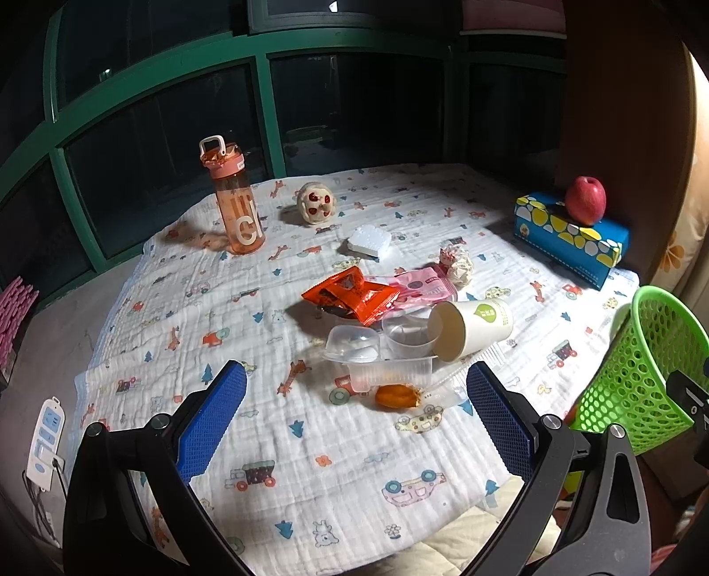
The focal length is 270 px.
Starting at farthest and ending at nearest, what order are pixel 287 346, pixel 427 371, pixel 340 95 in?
pixel 340 95, pixel 287 346, pixel 427 371

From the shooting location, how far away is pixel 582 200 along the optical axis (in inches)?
12.39

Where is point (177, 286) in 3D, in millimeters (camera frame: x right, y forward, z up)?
(-344, 441, 0)

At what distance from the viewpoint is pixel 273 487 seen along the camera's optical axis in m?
0.19

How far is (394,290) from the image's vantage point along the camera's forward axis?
31.6 centimetres

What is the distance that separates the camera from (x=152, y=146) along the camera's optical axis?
475mm

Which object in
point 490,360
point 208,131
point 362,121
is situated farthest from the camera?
point 362,121

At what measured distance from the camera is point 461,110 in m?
0.75

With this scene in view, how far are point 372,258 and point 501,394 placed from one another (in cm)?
38.6

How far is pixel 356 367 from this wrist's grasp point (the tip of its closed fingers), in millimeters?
118

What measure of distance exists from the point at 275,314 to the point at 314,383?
0.419 feet

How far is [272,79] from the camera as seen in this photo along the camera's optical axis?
51.3cm

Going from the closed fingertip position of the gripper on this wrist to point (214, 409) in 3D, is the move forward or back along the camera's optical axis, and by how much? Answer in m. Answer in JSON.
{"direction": "back", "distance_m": 0.050}

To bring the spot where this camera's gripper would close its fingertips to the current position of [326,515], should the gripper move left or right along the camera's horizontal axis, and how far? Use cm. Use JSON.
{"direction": "left", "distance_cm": 2.6}

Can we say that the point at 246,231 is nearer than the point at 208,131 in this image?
Yes

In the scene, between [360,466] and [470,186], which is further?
[470,186]

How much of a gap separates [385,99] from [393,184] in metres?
0.27

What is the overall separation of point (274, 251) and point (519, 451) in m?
0.50

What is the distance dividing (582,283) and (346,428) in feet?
1.43

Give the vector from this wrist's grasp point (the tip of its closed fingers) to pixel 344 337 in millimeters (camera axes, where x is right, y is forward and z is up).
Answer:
(-12, 136, -16)

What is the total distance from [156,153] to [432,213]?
2.304 feet

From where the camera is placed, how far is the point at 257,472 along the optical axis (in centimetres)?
20.4

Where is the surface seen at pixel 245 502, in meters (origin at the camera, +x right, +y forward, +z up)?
(-0.103, 0.178, -0.200)

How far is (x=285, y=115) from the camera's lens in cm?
58.8

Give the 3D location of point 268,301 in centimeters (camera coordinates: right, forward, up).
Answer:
(-13.0, 39.0, -2.2)

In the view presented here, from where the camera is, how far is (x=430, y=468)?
197 mm
